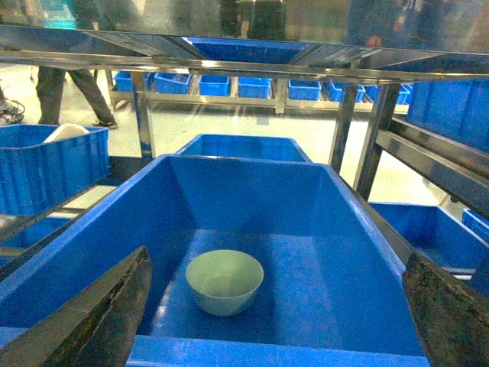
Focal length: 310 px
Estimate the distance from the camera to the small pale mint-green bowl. About 0.524 meters
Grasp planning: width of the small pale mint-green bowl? About 0.109 meters
